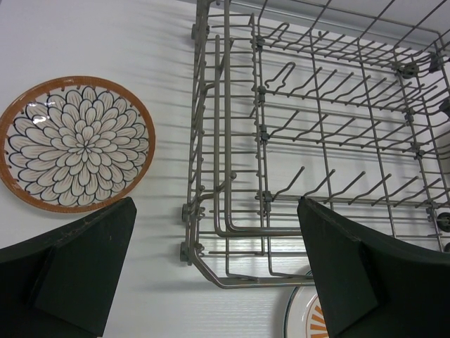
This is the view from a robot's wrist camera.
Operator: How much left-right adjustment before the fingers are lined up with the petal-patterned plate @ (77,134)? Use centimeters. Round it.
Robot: left by 21 cm
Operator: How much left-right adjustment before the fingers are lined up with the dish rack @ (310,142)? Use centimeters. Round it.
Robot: right by 16 cm
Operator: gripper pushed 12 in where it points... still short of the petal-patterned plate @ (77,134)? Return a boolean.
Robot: false
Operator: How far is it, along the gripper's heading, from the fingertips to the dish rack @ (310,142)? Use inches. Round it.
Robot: approximately 11 in
